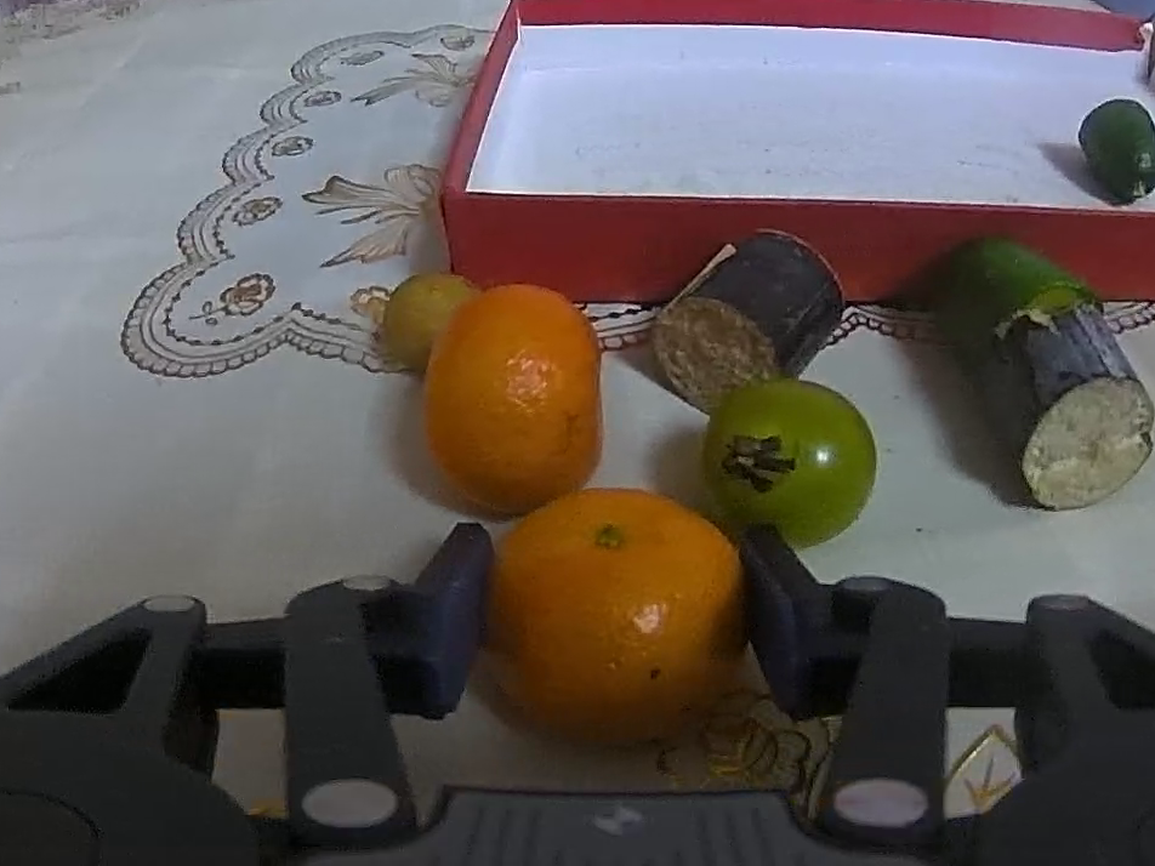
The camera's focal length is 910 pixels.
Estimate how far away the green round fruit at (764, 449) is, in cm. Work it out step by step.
True size ≈ 3.3 cm
Edge pixels: (707, 429), (871, 488)
Size in pixels = √((871 - 707)² + (488 - 429)²) = 174 px
Depth = focal length · true size / size in pixels = 910 · 3.3 / 174 = 17.3 cm
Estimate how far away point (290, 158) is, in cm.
32.4
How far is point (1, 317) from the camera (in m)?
0.244
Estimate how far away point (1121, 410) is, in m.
0.172
